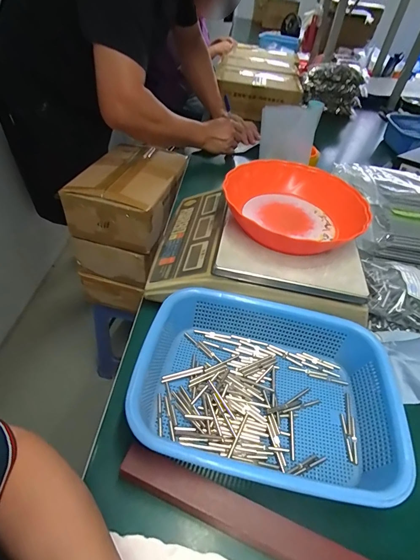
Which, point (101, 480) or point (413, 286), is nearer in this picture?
point (101, 480)

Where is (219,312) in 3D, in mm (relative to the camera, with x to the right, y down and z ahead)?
(13, 46, 434)

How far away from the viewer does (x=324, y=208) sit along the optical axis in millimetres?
507

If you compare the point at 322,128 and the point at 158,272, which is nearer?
the point at 158,272

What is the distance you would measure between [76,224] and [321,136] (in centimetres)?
103.9

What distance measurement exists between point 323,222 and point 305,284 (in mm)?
146

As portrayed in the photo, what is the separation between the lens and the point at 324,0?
4.026 ft

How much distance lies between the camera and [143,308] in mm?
478

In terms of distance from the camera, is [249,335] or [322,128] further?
[322,128]

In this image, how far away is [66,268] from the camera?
1491 mm

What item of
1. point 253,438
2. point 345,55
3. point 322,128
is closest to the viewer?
point 253,438

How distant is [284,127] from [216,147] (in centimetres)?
26.9

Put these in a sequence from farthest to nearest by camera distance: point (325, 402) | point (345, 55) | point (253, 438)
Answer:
1. point (345, 55)
2. point (325, 402)
3. point (253, 438)

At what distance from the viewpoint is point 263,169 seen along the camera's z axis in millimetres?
510

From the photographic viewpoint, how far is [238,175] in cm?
48.6

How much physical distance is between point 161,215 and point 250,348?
38.5 centimetres

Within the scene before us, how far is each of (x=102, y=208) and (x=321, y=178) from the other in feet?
1.379

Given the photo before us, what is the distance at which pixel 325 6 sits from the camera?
1.259 m

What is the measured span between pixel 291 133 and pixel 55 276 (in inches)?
51.54

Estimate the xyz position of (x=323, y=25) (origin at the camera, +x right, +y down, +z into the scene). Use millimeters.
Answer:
(479, -1075, 1307)

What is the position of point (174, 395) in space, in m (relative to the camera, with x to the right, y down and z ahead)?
(-0.044, 0.143, 0.383)

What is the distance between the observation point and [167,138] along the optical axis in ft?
2.579

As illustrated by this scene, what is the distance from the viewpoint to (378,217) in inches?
21.76
